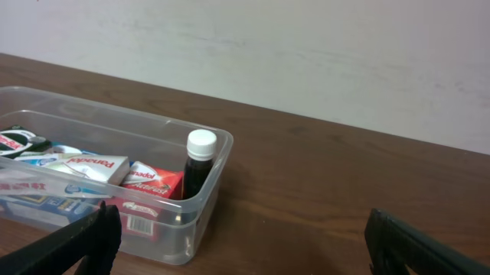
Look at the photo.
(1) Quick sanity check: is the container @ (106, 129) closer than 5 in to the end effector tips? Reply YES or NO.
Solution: NO.
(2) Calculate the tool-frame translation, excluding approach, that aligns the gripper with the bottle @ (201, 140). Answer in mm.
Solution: 42 mm to the left / 36 mm down.
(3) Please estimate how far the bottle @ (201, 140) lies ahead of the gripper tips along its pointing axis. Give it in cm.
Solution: About 15.4 cm.
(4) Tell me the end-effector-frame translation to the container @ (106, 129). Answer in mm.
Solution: 191 mm to the left / 62 mm down / 241 mm forward.
